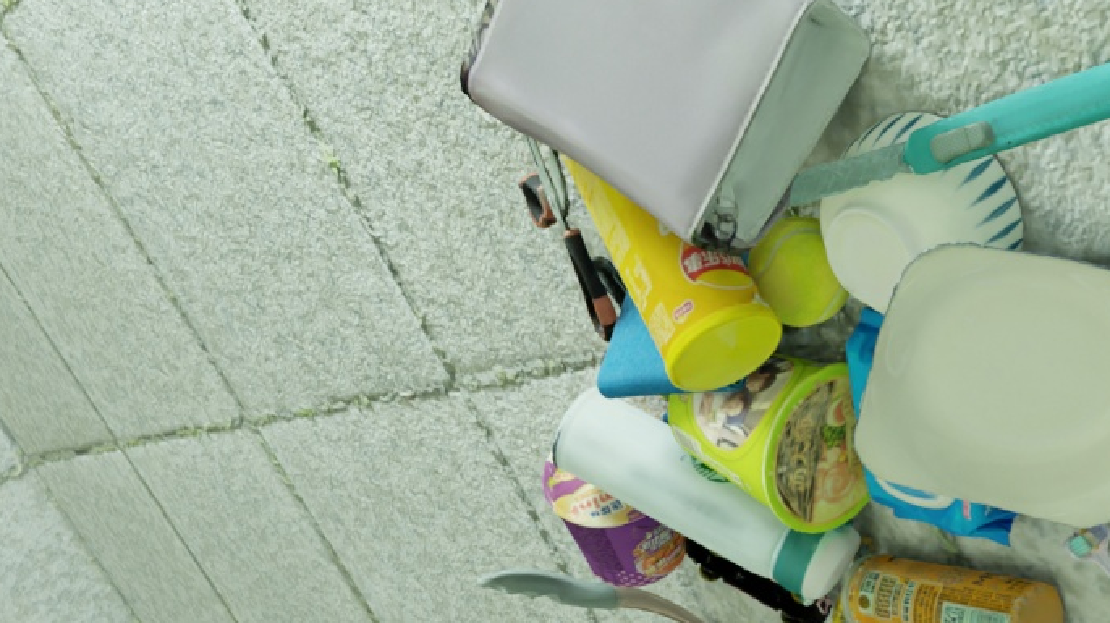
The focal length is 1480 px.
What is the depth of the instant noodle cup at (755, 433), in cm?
96.7
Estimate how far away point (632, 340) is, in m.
1.061
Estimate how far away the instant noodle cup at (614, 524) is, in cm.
115.3
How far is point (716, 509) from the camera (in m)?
1.010
